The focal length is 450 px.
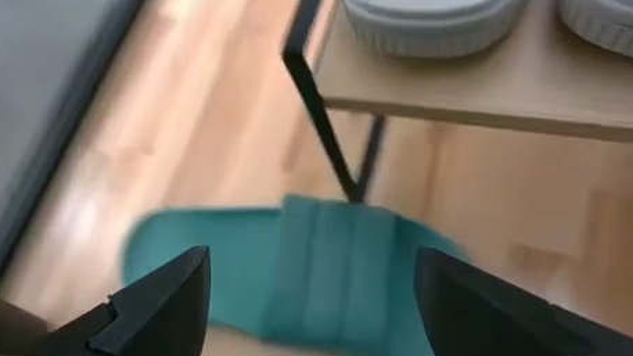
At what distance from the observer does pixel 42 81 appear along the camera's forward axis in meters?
1.856

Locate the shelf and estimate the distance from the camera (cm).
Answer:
(546,90), 19.7 cm

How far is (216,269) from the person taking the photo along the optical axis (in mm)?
331

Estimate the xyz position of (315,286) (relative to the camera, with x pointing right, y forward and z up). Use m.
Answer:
(-0.001, 0.277, -0.067)

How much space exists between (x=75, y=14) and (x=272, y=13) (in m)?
1.950

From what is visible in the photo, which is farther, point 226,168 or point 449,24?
point 226,168

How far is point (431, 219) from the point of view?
0.342 metres

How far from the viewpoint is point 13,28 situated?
206.2 cm

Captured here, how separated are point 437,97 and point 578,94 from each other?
0.179 feet

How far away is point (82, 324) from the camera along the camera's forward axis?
0.063m

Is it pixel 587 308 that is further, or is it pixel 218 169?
pixel 218 169

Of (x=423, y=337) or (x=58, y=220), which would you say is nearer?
(x=423, y=337)

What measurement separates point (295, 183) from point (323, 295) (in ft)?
0.411

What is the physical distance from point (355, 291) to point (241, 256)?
0.098 metres

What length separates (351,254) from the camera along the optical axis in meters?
0.287

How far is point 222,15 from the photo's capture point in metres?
0.478

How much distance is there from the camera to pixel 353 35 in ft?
0.742

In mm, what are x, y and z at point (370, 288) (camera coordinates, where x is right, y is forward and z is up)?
(32, 278, -68)
